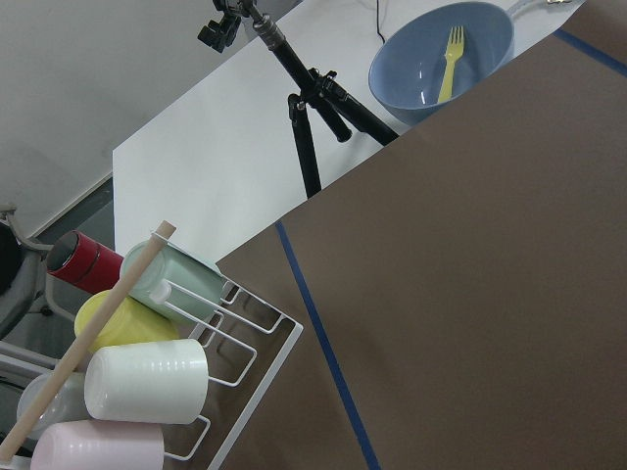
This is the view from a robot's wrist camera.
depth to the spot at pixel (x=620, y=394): 0.33 m
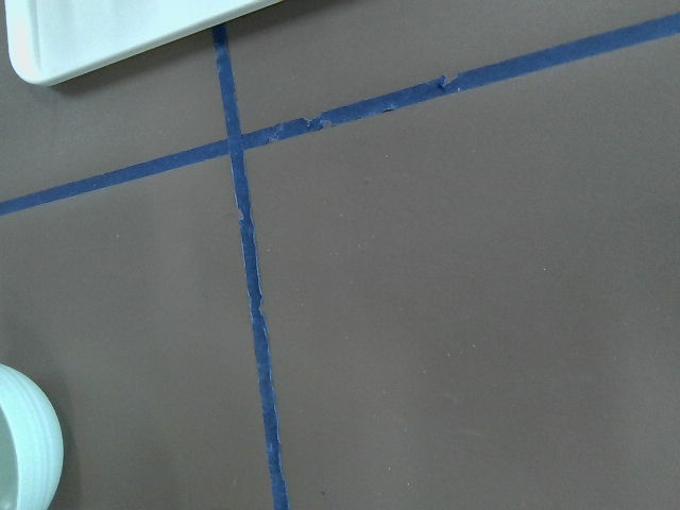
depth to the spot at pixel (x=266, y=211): 0.30 m
